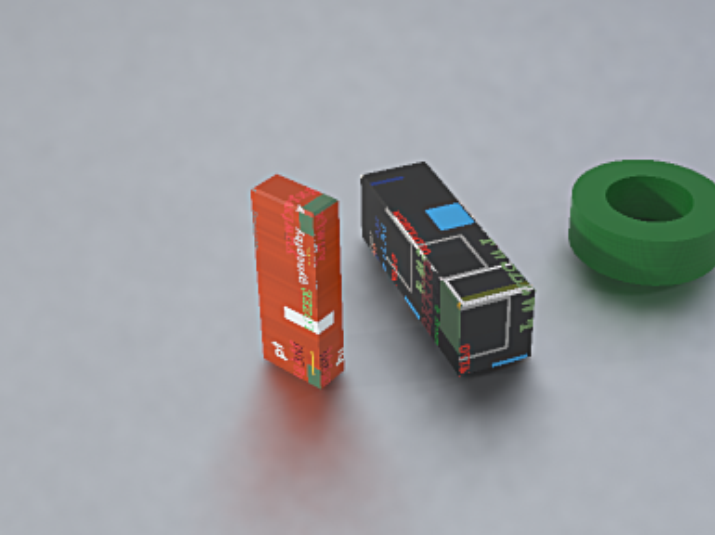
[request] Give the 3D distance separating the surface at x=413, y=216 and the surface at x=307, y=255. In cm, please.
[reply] 6.9
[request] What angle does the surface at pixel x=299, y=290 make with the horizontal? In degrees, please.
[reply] 90
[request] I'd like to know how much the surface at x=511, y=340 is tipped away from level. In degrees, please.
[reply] 90
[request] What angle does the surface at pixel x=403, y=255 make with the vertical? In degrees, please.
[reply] 0
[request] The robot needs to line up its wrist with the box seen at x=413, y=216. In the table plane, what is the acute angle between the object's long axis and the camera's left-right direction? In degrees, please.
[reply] 69
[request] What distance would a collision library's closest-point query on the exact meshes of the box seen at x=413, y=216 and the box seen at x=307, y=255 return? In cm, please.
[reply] 3.3
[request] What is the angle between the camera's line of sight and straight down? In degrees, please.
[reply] 54
